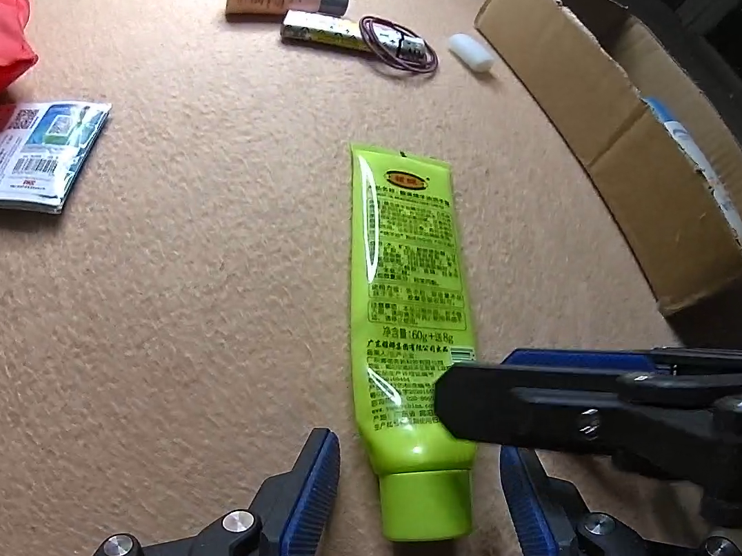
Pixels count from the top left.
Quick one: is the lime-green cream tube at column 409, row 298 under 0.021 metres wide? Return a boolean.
False
